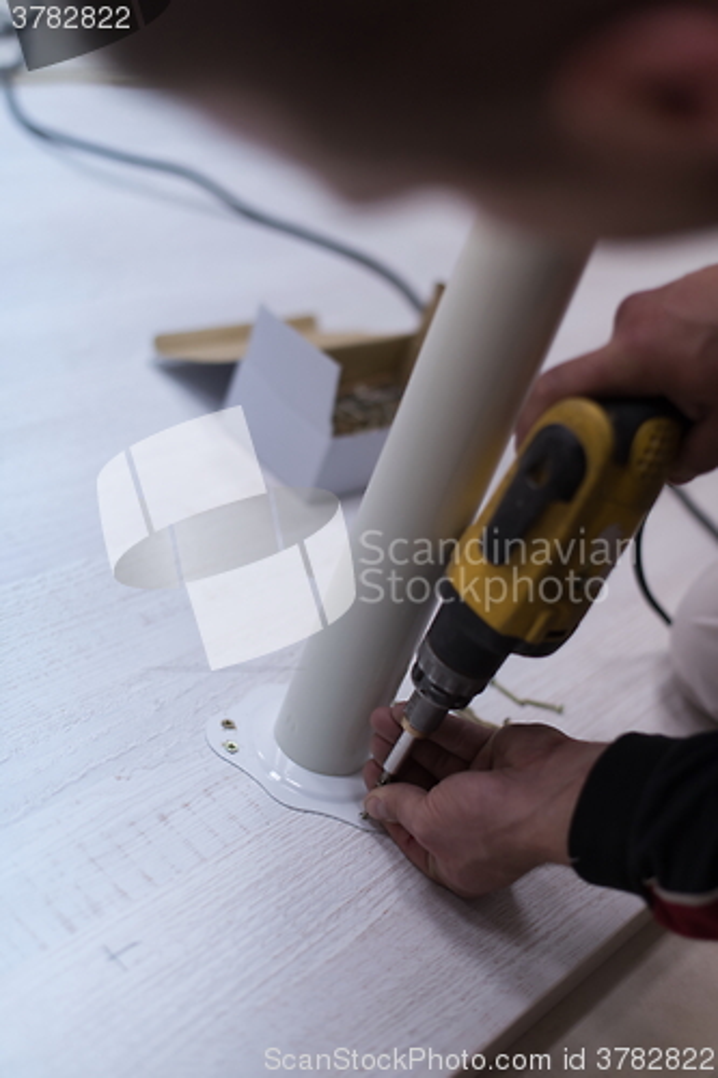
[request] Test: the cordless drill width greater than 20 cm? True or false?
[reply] false
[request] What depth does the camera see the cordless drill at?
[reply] 65.2 cm
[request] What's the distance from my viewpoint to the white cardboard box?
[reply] 95.1 cm
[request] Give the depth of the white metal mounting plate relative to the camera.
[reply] 80.1 cm
